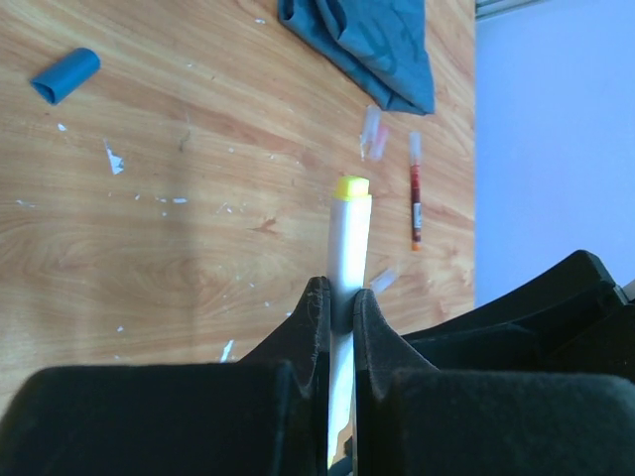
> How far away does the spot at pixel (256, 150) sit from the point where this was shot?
310 mm
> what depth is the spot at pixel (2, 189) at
189 mm
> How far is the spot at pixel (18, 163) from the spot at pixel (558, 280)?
244 mm
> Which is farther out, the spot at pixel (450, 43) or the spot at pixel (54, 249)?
the spot at pixel (450, 43)
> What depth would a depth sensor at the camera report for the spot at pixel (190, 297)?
262 mm
